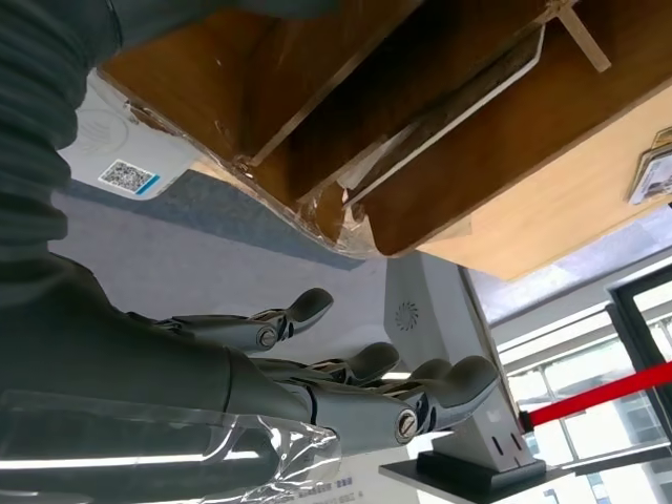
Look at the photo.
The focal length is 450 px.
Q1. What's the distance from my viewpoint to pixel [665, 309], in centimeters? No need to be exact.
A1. 301 centimeters

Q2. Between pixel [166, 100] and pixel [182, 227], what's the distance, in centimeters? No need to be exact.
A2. 155 centimeters

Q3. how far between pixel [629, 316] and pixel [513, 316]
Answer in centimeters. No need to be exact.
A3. 79 centimeters

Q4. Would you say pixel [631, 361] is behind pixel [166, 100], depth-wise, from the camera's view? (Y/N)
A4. Y

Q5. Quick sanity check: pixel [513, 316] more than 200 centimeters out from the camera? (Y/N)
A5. Y

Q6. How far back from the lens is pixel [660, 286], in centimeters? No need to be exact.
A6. 294 centimeters

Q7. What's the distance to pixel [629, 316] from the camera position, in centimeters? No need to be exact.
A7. 300 centimeters

